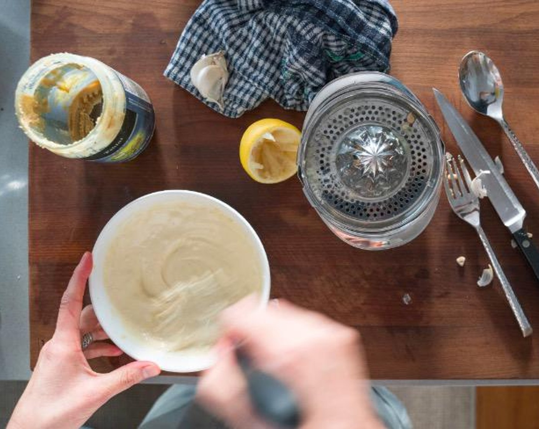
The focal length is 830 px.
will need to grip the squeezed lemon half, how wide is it 0.059 m
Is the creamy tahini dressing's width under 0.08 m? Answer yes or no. no
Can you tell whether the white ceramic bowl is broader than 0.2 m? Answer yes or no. no
